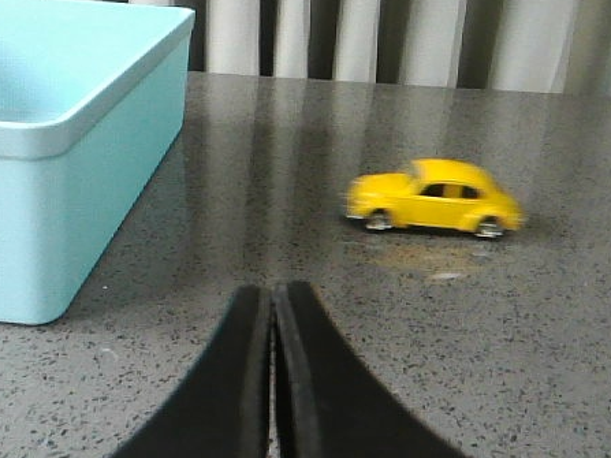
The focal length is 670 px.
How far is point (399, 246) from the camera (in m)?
0.418
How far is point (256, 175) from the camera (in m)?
0.507
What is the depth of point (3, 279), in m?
0.305
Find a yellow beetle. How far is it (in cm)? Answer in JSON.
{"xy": [442, 193], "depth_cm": 42.5}
